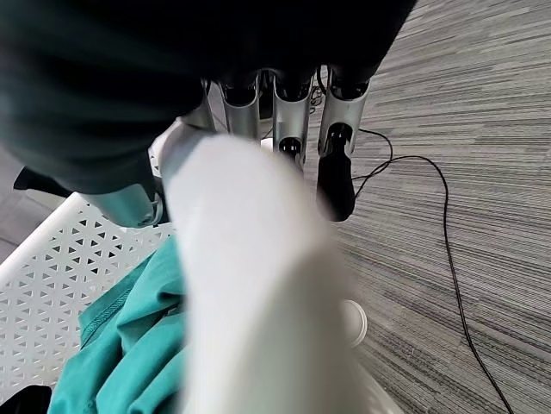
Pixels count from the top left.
Need the closer of point (431, 88) and point (236, 145) to the camera.
Answer:
point (236, 145)
Which of point (452, 65) and point (230, 145) is at the greater distance from the camera?
Answer:
point (452, 65)
point (433, 194) or point (343, 228) nearer to camera
Answer:
point (433, 194)
Tell me how far into the scene point (417, 175) sits, measured from the camera. In mm, please. A rough figure will do.
Answer:
899 mm
how far between point (452, 65) and point (431, 88)
In mm, please. A rough figure will do.
Answer:
119 mm
